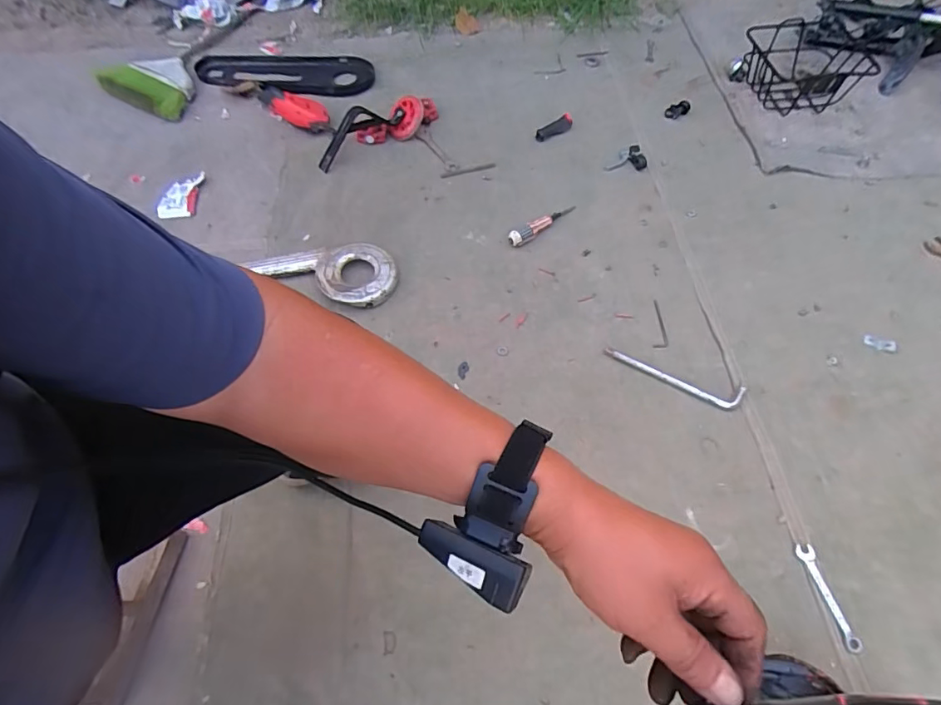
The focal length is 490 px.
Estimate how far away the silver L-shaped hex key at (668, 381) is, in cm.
90.1
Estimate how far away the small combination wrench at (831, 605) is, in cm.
71.2
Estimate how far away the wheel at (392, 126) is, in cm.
119.9
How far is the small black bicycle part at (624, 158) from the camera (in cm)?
116.2
